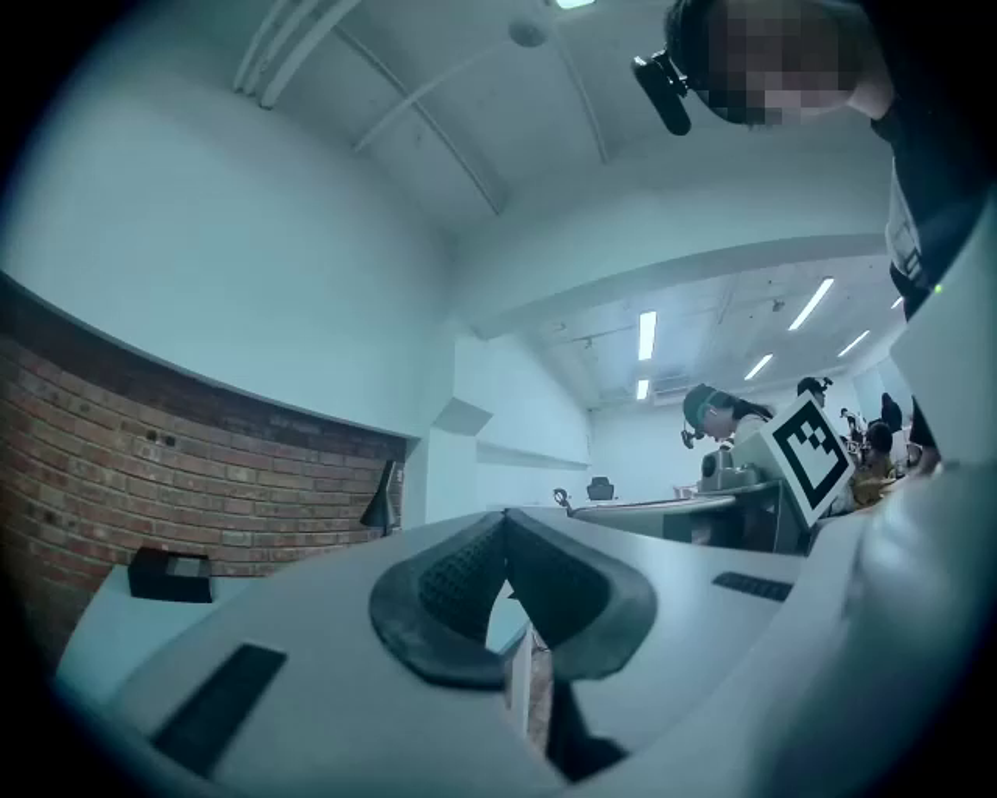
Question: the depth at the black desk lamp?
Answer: 77.0 cm

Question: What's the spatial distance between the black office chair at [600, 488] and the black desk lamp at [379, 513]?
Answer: 398.2 cm

